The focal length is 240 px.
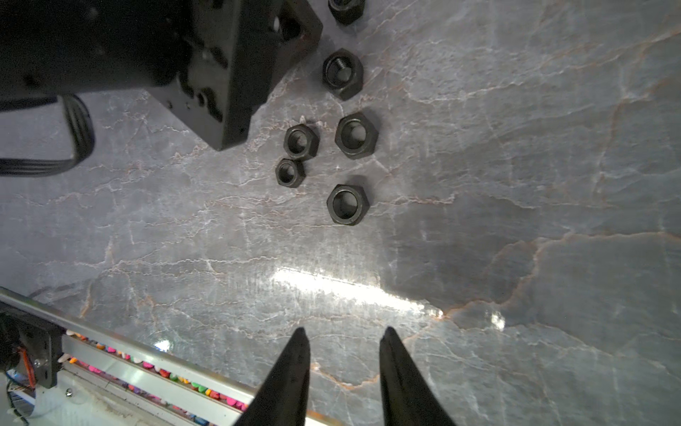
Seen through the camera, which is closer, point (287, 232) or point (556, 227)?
point (556, 227)

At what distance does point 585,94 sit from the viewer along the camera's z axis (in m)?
0.119

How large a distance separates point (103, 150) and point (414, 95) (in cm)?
29.9

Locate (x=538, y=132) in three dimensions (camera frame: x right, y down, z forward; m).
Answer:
(0.104, -0.037, 0.126)

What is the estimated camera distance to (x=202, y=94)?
78 millimetres

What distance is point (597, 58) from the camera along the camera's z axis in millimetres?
117

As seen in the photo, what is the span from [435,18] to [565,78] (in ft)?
0.245

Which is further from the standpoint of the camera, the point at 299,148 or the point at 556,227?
the point at 299,148

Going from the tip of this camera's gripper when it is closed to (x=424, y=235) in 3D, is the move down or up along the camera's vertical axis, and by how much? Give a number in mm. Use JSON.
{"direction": "up", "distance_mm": 36}

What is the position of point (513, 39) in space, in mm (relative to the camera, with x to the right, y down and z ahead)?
(93, -84, 127)

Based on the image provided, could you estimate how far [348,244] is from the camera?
16.1cm

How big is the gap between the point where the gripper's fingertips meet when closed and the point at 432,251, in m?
0.079

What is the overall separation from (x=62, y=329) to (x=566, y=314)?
0.478m

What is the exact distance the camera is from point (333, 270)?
0.165 m

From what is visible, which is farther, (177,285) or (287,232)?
(177,285)

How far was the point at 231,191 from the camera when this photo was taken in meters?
0.190

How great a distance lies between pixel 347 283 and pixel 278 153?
0.327ft

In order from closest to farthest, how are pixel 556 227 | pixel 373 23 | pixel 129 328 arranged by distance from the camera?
pixel 556 227
pixel 373 23
pixel 129 328

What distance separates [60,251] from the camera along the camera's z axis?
0.891 ft

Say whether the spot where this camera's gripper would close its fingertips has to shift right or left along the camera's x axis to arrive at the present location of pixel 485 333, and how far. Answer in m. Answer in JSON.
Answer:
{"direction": "right", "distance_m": 0.083}

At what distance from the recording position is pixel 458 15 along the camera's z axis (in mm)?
135

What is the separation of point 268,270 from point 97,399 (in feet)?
0.855

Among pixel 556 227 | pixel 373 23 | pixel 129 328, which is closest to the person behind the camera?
pixel 556 227

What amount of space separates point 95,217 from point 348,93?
289mm

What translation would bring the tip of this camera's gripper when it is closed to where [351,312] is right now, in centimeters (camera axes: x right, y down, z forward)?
(0.7, 1.5, 6.7)

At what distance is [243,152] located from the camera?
0.185 m

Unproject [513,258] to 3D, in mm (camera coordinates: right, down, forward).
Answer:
(96, 25, 132)
